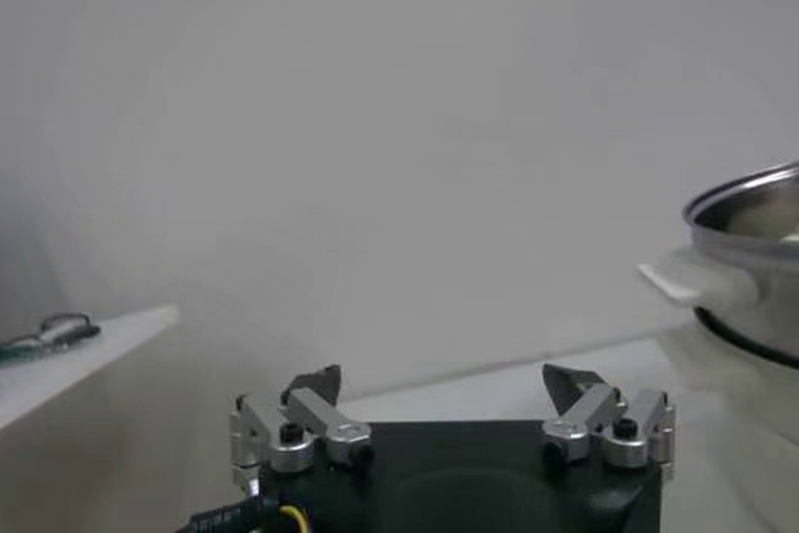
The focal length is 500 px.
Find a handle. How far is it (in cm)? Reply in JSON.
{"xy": [698, 284], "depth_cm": 30.1}
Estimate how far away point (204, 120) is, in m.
0.660
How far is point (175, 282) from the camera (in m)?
0.707
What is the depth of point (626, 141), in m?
0.625
